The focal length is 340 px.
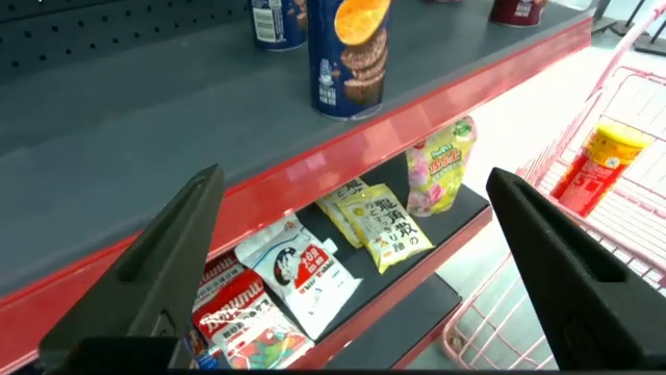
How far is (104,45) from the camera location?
39.1 centimetres

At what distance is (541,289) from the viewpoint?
0.10 metres

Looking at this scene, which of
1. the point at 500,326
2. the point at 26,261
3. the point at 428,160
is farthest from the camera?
the point at 500,326

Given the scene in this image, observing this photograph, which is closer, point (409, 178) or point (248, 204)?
point (248, 204)

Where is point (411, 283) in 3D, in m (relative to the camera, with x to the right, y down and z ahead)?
(0.153, 0.176, 0.669)

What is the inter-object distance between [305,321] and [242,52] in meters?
0.42

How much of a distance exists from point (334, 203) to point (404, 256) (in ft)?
0.60

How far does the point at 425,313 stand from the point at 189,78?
0.87 meters

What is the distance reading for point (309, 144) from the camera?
269 millimetres

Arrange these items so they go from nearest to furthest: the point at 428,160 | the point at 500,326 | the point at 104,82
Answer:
the point at 104,82, the point at 428,160, the point at 500,326

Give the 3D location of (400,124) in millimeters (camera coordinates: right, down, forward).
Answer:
(61, -63, 312)

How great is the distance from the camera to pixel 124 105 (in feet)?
1.05

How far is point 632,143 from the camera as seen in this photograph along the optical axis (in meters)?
0.47

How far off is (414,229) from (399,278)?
11.0cm

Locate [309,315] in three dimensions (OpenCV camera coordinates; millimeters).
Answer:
(-39, 203, 571)

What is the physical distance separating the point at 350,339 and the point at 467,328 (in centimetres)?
60.9

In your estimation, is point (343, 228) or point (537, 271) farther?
point (343, 228)

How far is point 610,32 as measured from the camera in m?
2.96

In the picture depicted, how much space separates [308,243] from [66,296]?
452 millimetres

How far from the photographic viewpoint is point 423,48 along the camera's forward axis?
0.39 m

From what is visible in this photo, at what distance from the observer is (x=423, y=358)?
0.99 meters

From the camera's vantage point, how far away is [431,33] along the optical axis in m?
0.42
